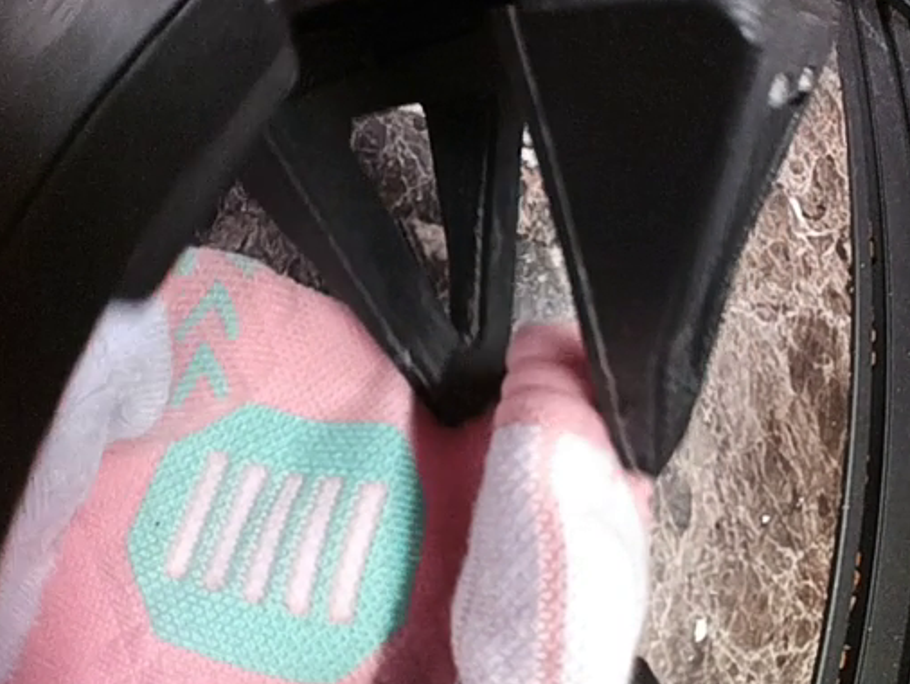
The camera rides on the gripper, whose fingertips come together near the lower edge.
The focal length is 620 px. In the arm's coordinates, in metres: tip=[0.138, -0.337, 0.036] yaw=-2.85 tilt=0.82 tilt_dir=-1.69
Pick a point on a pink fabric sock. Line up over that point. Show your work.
Pink fabric sock: pixel (238, 544)
Spot straight below the gripper: (557, 679)
Error right in the picture ≈ -0.049 m
Error up in the picture ≈ 0.020 m
Picture right, in the arm's axes = (cos(yaw), sin(yaw)) = (cos(-2.85), sin(-2.85)) = (-0.958, -0.287)
Picture up, in the arm's axes = (-sin(yaw), cos(yaw)) = (0.287, -0.958)
Move = error right · picture right + error up · picture up = -0.049 · (-0.958, -0.287) + 0.020 · (0.287, -0.958) = (0.053, -0.005) m
New position = tip + move = (0.138, -0.337) + (0.053, -0.005) = (0.191, -0.342) m
Distance to move = √(0.053² + (-0.005)²) = 0.053 m
Lined up already (within 0.02 m)? 0.053 ≥ 0.02, so no
